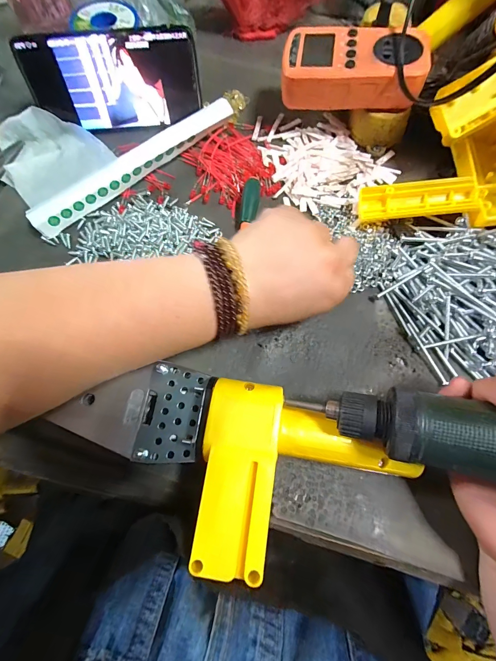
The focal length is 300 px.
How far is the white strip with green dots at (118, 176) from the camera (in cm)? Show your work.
Opposite edges: (34, 228), (235, 107)
True size across the line of sight ≈ 23.2 cm
Apparent size = √((235 − 34)² + (228 − 107)²) = 235 px
Distance from the camera = focal length × true size ÷ apparent size = 300 × 23.2 ÷ 235 = 29.6 cm
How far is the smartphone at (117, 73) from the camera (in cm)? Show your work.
Opposite edges: (25, 81), (198, 71)
True size across the line of sight ≈ 17.3 cm
Apparent size = √((198 − 25)² + (81 − 71)²) = 173 px
Distance from the camera = focal length × true size ÷ apparent size = 300 × 17.3 ÷ 173 = 30.0 cm
